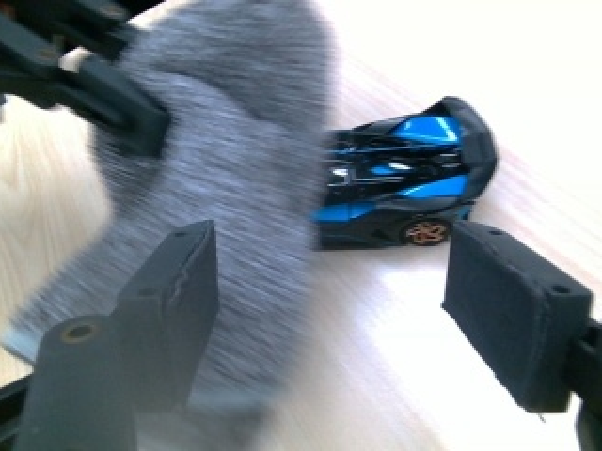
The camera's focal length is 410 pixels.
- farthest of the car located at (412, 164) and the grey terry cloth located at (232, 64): car
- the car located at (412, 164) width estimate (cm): 7.7
